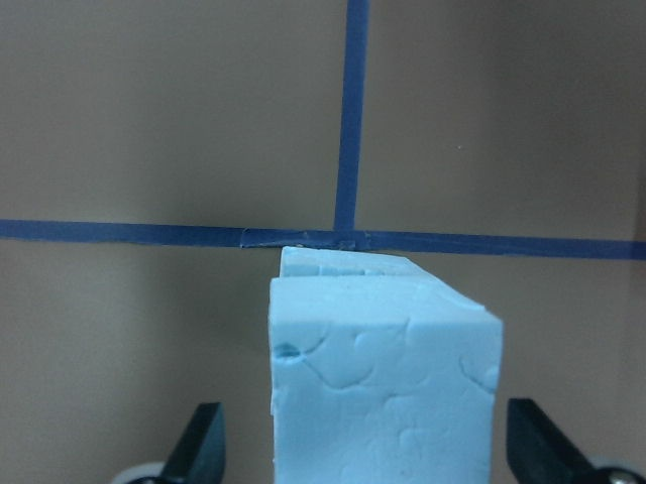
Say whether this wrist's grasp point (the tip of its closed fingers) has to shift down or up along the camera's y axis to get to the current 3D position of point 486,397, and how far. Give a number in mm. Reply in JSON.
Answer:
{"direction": "up", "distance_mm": 19}

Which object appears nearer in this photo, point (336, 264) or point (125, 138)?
point (336, 264)

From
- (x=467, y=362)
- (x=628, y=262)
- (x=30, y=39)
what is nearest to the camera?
(x=467, y=362)

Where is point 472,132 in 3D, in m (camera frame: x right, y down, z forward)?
(0.073, -0.055, 0.231)

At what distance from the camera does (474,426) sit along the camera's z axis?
119 millimetres

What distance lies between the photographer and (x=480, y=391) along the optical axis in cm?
11.8

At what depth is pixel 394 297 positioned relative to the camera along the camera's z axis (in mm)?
139

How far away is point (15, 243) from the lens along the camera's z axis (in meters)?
0.23

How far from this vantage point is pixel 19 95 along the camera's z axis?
0.22 m

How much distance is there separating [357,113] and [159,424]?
0.610 ft

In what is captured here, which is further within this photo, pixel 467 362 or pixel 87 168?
pixel 87 168

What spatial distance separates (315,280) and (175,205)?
102 mm

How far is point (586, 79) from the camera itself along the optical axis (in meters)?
0.23

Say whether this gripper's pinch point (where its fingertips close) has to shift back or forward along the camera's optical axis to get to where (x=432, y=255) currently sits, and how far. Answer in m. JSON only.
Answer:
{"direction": "forward", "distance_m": 0.077}

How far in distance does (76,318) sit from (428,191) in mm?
186

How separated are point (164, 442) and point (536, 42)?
0.899 ft

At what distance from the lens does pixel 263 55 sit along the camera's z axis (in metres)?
0.22

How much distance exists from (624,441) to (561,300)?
89 millimetres

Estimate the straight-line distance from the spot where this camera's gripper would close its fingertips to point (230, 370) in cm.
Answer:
9.9

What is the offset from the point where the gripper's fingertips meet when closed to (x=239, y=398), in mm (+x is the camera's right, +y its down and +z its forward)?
(-57, 22, 80)

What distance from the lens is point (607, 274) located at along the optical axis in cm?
24.3

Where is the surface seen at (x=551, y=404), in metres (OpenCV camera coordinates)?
(0.121, 0.086, 0.250)

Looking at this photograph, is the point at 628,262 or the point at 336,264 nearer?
the point at 336,264

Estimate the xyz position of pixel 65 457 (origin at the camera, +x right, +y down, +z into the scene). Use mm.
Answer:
(-134, 110, 239)

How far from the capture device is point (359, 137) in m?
0.23

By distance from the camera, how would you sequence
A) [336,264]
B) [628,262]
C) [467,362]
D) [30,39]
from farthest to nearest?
[628,262] > [30,39] > [336,264] > [467,362]

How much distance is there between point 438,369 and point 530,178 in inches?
6.10
